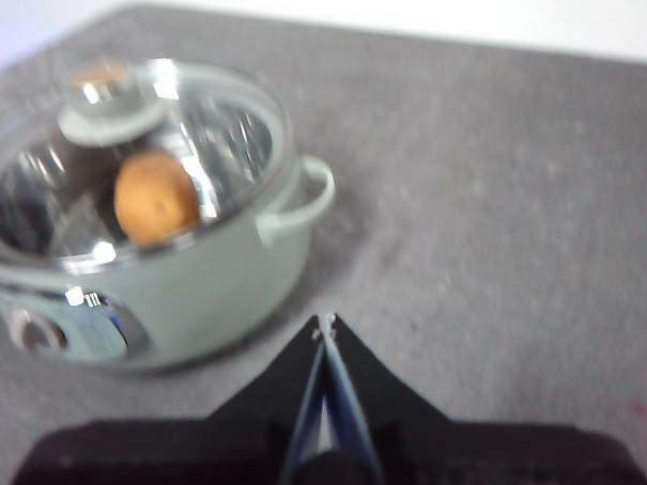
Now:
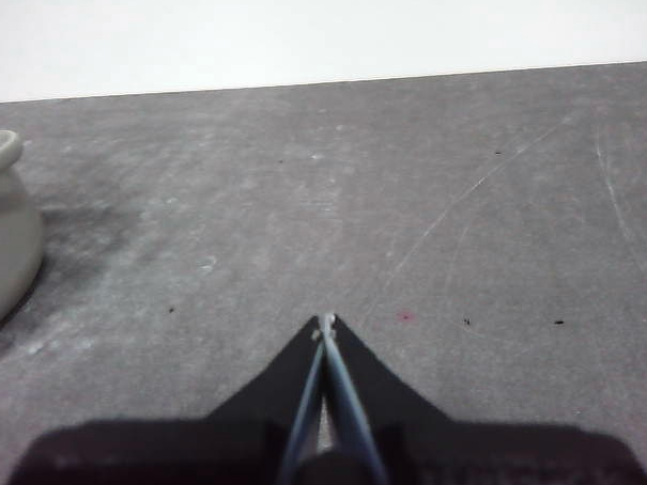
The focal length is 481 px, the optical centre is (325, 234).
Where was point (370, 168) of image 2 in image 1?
[613, 198]
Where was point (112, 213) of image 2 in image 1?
[351, 193]
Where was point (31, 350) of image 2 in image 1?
hidden
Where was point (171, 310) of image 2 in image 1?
[413, 326]
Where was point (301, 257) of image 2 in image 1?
[534, 302]
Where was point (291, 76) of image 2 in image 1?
[527, 35]
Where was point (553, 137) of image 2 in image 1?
out of view
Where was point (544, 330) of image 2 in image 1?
out of view
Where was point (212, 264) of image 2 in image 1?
[447, 283]
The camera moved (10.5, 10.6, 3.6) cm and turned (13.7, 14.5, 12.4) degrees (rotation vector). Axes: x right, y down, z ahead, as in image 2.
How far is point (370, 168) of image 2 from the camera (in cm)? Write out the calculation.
Match in image 1: (613, 198)
Lens distortion: small
Without the rotation = (613, 198) rotated by (-13.7, -14.5, -12.4) degrees = (466, 269)
Disparity in y = 269 - 168 = 101 px
Pixels from centre = 269 - 234 = 35 px
Depth = (focal length * move down - pixels from centre * move ahead) / disparity = (481 * 10.6 - 35 * 3.6) / 101 = (5098.6 - 126) / 101 = 4972.6 / 101 = 49.2 cm
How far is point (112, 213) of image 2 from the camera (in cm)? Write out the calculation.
Match in image 1: (351, 193)
Lens distortion: small
Without the rotation = (351, 193) rotated by (-13.7, -14.5, -12.4) degrees = (231, 318)
Disparity in x = 231 - 112 = 119 px
Pixels from centre = 231 - 325 = -94 px
Depth = (focal length * move right - pixels from centre * move ahead) / disparity = (481 * 10.5 - (-94) * 3.6) / 119 = (5050.5 - (-338.4)) / 119 = 5388.9 / 119 = 45.3 cm
